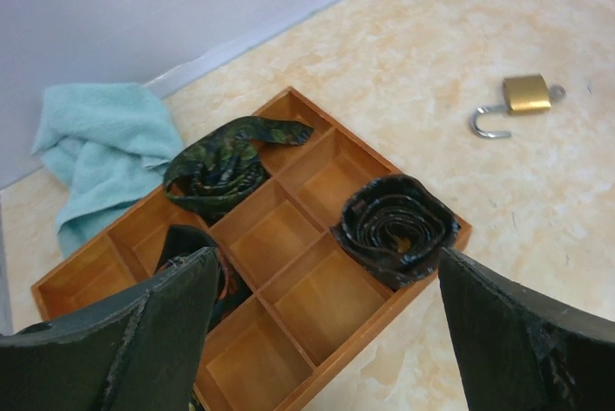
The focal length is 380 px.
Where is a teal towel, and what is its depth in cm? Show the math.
Location: (107, 143)
Endpoints: (53, 173), (179, 136)
Size in the image = √((179 - 53)² + (173 - 136)²) = 131 px
Actual size ≈ 16.0 cm
Distance from the camera = focal length · actual size / size in the image = 380 · 16.0 / 131 = 46.4 cm
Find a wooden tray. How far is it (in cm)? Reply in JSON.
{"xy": [317, 310], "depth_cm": 35.5}
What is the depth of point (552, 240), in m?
0.347
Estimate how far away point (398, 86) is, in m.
0.470
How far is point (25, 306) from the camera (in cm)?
42.6
